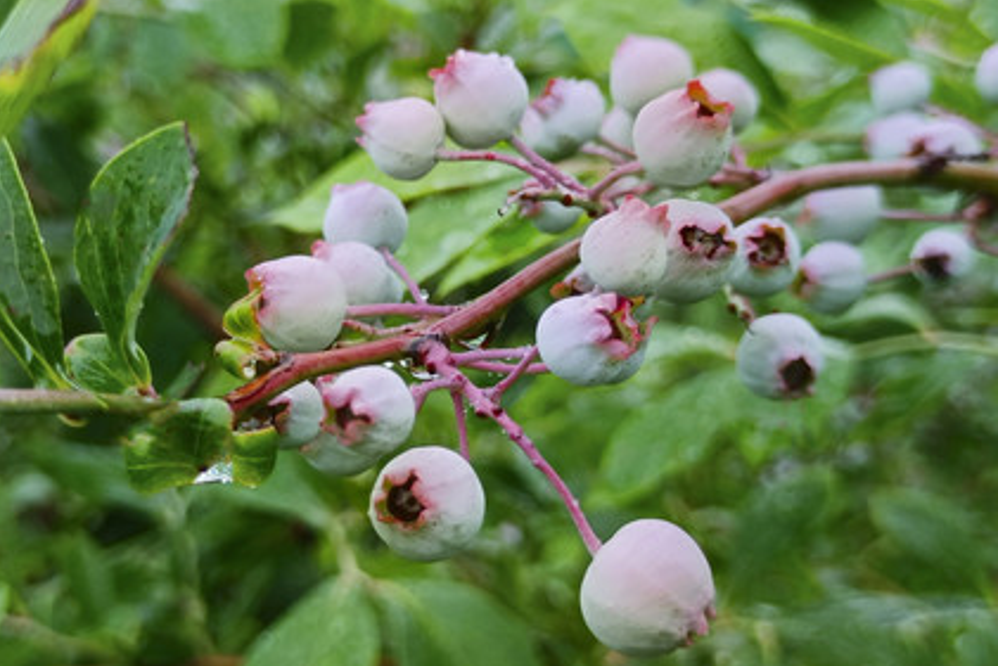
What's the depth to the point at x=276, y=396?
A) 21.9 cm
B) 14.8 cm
B
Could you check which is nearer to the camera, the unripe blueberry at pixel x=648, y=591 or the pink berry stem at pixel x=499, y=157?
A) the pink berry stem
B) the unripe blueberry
B
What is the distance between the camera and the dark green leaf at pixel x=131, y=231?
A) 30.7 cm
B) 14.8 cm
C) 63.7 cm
B
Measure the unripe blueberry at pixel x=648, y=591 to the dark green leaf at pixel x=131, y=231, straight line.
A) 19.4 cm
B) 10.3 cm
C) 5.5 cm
C
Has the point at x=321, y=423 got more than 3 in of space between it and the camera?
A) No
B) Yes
B
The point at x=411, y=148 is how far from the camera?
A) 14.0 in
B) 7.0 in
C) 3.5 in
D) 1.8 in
B
